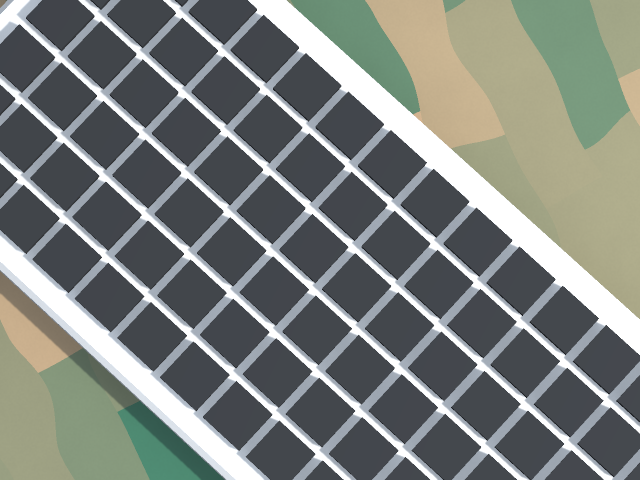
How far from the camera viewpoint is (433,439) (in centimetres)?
95.4

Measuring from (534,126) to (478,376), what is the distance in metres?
0.089

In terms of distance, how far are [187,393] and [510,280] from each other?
4.39 inches

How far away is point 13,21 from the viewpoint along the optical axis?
0.976 meters

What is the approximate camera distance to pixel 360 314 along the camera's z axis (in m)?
0.960

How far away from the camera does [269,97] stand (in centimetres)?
97.0

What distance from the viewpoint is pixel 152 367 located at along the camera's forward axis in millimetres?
957

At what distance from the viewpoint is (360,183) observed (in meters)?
0.966

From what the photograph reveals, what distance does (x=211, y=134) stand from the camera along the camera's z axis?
968 mm

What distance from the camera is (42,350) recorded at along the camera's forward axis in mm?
974

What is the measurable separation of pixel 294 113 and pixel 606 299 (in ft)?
0.391

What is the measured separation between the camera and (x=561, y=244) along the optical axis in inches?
38.61

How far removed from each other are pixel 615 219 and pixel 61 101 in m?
0.188

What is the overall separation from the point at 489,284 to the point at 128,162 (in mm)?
125

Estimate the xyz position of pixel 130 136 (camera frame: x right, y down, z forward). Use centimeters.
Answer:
(-6.2, -3.4, 96.8)

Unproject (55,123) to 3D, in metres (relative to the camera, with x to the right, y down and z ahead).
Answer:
(-0.087, -0.038, 0.970)

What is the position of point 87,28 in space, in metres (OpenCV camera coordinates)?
(-0.077, -0.070, 0.976)

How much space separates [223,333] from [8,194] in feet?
0.278
